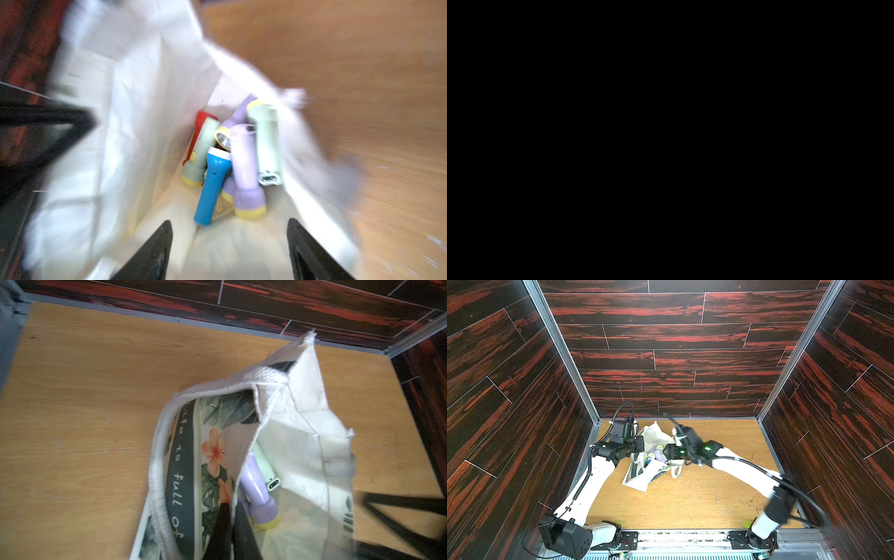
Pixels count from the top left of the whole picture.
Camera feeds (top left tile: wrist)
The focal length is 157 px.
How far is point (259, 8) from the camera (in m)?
0.388
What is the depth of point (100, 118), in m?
0.122
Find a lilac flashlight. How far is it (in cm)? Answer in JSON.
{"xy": [243, 165], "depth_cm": 21.8}
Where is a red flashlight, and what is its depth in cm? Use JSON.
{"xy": [202, 121], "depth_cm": 31.3}
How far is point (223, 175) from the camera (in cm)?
25.3
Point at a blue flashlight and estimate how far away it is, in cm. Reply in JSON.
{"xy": [212, 184], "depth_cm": 25.2}
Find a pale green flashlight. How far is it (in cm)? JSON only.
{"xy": [266, 140], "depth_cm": 22.3}
